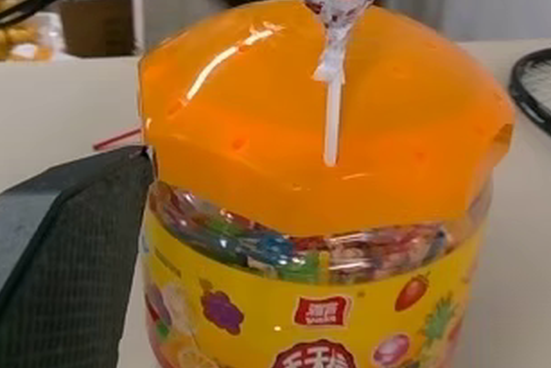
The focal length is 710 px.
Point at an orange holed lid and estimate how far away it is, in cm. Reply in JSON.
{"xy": [232, 101], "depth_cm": 23.2}
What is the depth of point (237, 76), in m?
0.240
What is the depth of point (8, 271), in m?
0.064
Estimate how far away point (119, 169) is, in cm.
8.8
